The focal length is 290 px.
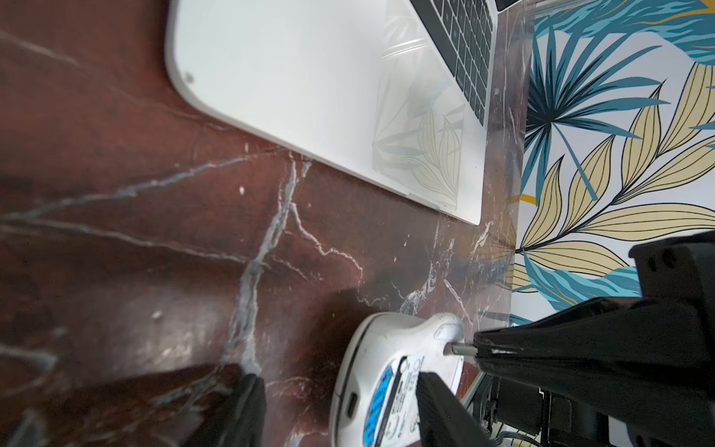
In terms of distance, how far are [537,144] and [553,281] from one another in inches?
12.16

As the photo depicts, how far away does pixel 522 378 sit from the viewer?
14.2cm

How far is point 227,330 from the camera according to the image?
0.09 m

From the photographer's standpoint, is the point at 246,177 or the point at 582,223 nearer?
the point at 246,177

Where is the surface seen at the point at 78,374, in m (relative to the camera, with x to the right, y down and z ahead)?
(-0.059, 0.030, 0.058)

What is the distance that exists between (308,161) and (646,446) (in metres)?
0.20

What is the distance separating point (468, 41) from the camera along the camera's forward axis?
0.24 metres

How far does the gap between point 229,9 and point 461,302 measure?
31.0cm

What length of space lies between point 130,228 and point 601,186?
2.759 ft

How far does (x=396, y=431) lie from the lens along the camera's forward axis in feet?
0.42

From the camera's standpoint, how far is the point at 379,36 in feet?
0.43

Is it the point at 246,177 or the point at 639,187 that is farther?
the point at 639,187

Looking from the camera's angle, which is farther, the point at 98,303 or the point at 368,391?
the point at 368,391

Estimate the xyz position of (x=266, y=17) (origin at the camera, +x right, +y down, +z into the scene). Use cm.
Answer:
(-2.7, -5.5, 8.2)

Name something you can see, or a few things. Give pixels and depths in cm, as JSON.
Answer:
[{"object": "small metal receiver", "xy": [460, 348], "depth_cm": 15.9}]

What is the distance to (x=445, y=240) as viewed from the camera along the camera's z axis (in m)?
0.26

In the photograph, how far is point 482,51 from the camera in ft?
0.93

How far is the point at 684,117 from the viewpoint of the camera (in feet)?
1.99
